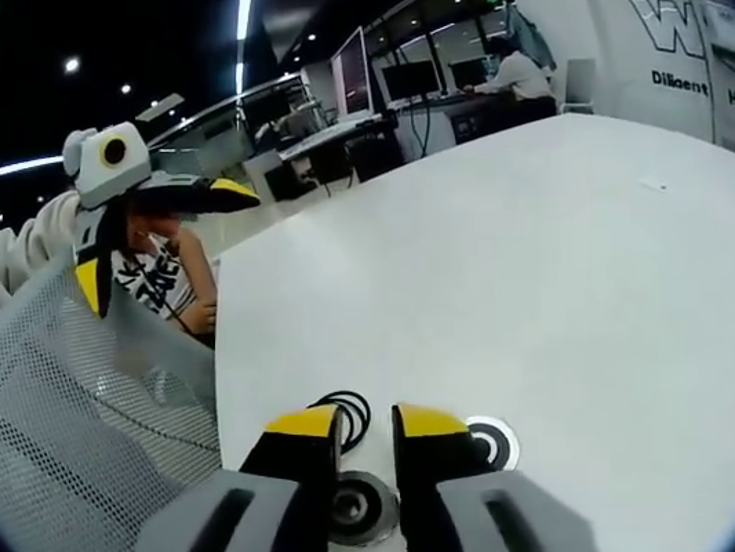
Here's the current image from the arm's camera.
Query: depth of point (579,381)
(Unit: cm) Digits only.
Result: 13.2
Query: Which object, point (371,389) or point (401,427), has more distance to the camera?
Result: point (371,389)
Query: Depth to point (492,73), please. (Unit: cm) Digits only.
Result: 185.9
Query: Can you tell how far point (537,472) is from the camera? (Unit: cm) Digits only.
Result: 10.3
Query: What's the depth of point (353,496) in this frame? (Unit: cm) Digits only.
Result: 10.9
